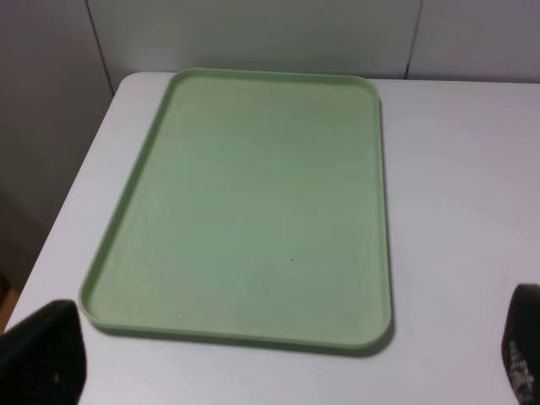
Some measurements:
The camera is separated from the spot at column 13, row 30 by 24.4 in.
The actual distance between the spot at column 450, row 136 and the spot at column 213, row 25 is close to 12.3 in.
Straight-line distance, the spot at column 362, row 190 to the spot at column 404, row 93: 7.5 in.
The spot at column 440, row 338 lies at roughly 16.8 in from the camera.
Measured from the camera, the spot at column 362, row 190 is 21.2 in away.
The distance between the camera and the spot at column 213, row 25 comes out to 24.6 in.
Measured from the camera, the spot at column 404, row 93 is 25.9 in away.
